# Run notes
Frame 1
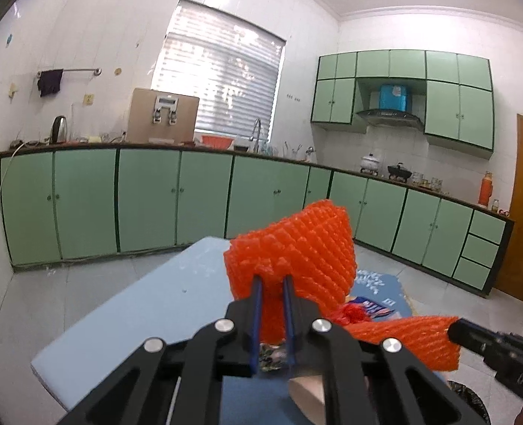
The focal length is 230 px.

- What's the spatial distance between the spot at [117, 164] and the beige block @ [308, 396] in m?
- My estimate is 1.5 meters.
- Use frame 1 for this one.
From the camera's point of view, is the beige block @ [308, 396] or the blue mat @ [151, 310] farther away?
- The blue mat is the farther one.
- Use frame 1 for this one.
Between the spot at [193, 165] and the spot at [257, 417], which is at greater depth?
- The spot at [193, 165] is further.
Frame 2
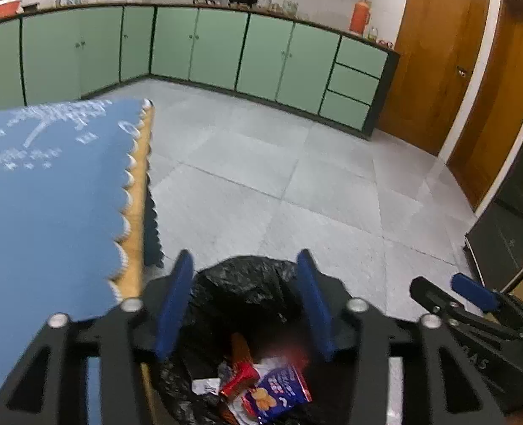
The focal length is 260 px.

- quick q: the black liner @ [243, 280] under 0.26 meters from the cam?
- No
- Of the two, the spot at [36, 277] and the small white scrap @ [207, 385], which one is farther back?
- I'd go with the small white scrap @ [207, 385].
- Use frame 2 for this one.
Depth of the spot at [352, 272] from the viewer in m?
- About 0.9 meters from the camera.
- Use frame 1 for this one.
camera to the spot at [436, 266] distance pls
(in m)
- Close to 1.7 meters.
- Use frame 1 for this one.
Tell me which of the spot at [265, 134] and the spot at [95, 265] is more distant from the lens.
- It's the spot at [265, 134].
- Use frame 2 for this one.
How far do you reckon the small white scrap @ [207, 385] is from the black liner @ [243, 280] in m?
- Roughly 0.2 meters.
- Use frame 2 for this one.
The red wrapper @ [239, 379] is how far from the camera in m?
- Roughly 0.4 meters.
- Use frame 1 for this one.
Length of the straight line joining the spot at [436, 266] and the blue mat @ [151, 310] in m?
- Roughly 2.4 meters in a straight line.
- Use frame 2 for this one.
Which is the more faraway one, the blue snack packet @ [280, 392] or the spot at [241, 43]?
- My answer is the spot at [241, 43].
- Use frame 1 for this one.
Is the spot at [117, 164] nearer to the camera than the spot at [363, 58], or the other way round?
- The nearer one is the spot at [117, 164].
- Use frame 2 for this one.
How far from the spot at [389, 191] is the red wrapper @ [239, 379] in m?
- About 1.4 meters, straight-line.
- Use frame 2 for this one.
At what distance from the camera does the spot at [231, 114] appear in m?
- Close to 1.7 meters.
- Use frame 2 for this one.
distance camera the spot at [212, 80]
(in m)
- The spot at [212, 80] sits about 2.1 meters away.
